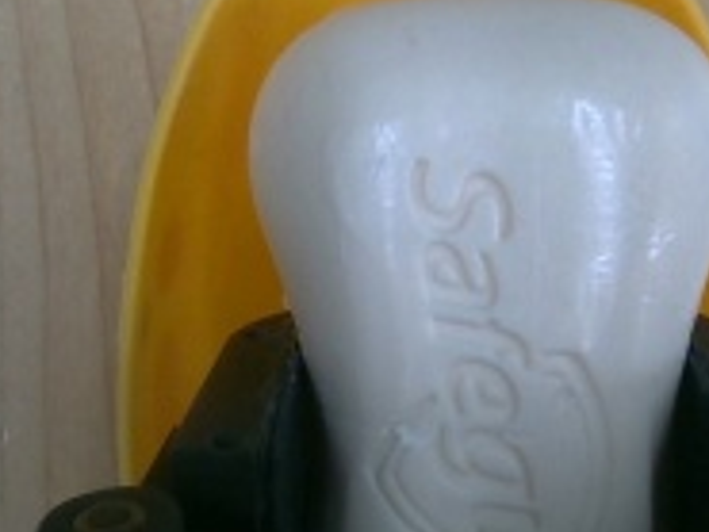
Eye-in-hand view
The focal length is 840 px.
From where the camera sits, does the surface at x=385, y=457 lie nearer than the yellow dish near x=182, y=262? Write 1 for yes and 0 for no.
1
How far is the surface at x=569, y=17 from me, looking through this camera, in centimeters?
Maybe 7.7 cm.
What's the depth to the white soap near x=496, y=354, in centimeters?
7.4 cm or so.
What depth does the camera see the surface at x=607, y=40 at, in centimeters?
The camera is 7.6 cm from the surface at x=607, y=40.
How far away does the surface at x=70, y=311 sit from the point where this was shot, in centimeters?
It's roughly 13.9 cm from the lens.
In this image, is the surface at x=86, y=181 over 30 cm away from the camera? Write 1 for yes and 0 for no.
0
